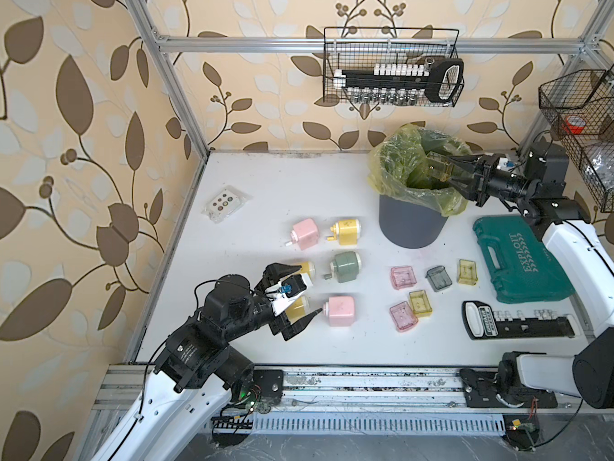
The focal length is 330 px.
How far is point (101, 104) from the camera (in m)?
0.754
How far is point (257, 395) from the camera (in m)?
0.742
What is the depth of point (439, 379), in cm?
77.1
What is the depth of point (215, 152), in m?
1.247
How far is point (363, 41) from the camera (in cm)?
91.9
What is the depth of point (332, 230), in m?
0.946
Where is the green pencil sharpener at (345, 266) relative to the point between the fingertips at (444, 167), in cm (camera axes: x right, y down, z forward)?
-22.2, 24.8, 11.8
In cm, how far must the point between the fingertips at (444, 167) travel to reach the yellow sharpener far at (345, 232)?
34.1
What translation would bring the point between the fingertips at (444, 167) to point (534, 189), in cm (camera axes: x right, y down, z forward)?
11.7, 4.6, -14.7
